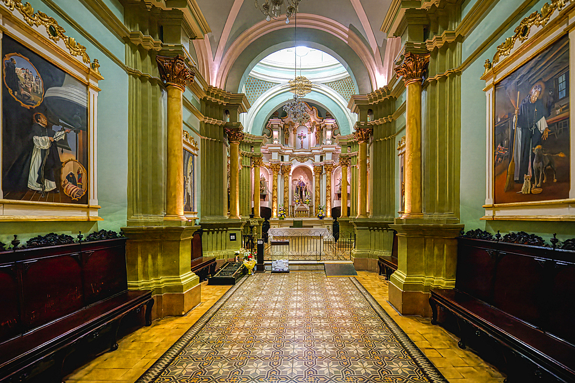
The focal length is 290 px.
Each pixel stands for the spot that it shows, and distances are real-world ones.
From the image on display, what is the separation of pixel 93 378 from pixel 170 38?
208 inches

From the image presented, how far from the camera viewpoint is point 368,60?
33.2ft

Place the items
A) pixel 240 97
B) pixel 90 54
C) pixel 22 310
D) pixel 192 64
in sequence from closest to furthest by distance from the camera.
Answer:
1. pixel 22 310
2. pixel 90 54
3. pixel 192 64
4. pixel 240 97

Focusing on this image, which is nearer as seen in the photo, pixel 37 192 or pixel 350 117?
pixel 37 192

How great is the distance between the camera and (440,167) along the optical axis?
5.31m

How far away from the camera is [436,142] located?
536cm

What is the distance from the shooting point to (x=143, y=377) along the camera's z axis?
3.17 metres

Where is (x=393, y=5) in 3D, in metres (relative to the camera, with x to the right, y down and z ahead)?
(2.04, -3.59, 5.68)

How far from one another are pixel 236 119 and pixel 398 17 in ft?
20.3

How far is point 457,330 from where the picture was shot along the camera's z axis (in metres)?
4.22

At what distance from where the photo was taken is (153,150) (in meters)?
5.28

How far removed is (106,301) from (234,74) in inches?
341

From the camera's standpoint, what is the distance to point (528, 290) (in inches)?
129

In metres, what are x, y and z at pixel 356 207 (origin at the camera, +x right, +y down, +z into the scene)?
(3.19, 0.74, 13.77)

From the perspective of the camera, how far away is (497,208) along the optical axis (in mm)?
4039

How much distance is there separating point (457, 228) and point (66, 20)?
643 cm

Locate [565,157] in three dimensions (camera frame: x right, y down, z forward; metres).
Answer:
(2.78, -0.34, 2.97)

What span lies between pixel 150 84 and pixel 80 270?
10.9 ft

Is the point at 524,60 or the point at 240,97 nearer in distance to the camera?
the point at 524,60

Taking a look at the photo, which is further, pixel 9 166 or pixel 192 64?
pixel 192 64

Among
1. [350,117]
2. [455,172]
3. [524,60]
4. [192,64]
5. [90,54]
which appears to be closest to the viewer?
[524,60]

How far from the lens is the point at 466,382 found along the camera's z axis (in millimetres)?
3079

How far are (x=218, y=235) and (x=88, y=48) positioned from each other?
666 centimetres
